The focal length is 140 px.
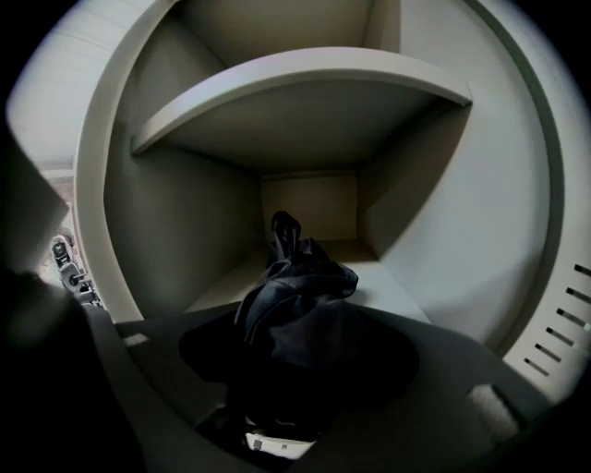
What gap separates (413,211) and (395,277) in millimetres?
100

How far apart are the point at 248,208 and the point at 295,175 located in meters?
0.169

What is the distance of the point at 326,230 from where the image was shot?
0.416 meters

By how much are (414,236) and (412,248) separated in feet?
0.048

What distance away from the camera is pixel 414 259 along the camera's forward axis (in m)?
0.139

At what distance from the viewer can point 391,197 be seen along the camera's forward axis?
19.3cm

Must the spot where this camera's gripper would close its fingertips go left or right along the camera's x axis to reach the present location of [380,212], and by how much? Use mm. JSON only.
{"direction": "right", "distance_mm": 164}

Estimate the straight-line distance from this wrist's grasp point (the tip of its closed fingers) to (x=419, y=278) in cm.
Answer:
14.9

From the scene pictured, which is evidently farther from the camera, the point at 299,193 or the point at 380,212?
the point at 299,193

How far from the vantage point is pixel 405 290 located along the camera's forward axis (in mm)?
148

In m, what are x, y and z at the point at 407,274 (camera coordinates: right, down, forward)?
(0.145, 0.052, 0.150)

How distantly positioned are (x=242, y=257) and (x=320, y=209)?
254 mm

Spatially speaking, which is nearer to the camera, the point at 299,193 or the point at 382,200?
the point at 382,200

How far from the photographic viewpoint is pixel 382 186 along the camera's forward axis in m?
0.220

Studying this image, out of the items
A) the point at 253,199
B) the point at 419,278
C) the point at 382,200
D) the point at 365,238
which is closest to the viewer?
the point at 419,278

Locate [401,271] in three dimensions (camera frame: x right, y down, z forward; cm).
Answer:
(14.6, 5.1, 16.5)

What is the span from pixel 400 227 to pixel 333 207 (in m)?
0.239

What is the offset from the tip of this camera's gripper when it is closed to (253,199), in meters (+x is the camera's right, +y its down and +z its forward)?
(-0.111, -0.151, 0.259)

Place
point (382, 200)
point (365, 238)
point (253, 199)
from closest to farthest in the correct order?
point (382, 200)
point (365, 238)
point (253, 199)

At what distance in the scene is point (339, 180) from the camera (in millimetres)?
378

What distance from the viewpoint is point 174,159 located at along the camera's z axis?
0.134 metres

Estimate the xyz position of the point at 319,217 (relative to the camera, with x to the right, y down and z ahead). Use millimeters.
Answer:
(70, -52, 411)

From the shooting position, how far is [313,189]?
0.395 m

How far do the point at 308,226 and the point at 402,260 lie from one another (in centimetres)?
28.5

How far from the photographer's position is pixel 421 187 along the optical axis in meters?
0.119
